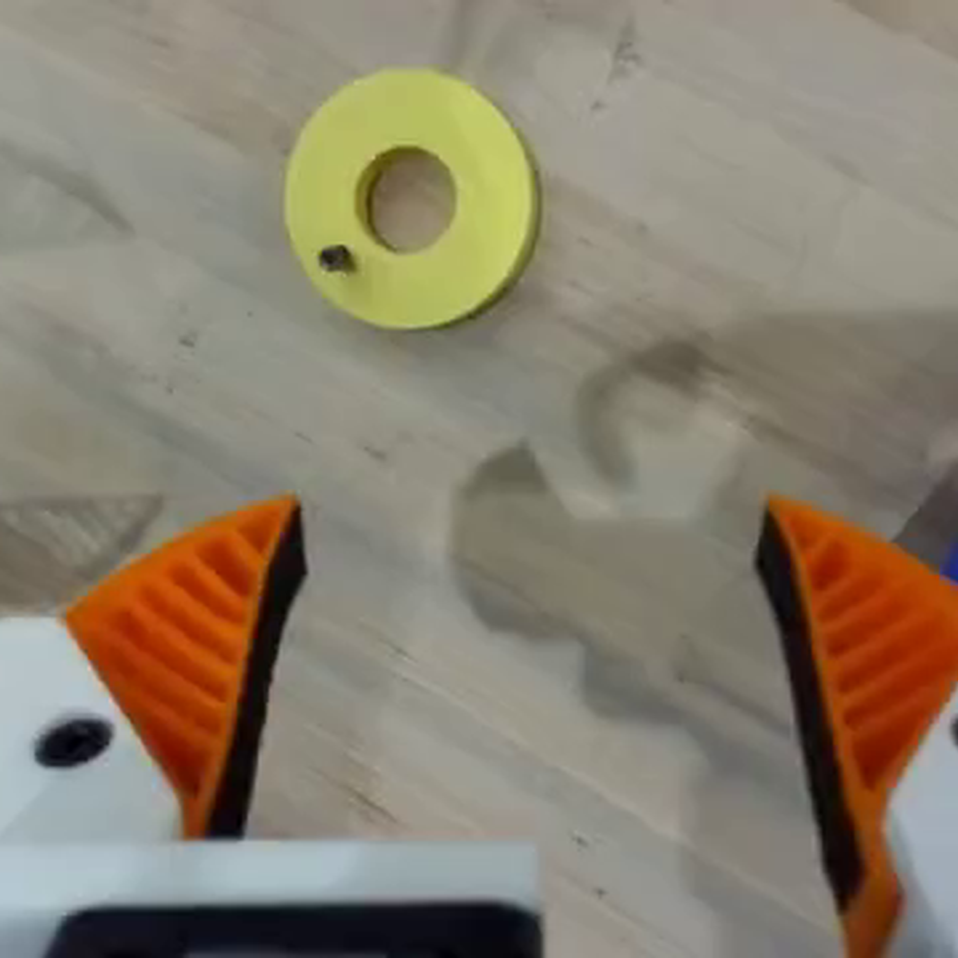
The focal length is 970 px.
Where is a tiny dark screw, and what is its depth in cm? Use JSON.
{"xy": [336, 256], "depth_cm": 34.1}
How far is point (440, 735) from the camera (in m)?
0.380
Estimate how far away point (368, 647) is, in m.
0.380
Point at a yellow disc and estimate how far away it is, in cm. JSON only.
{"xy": [408, 198], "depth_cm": 35.4}
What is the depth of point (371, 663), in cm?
38.1
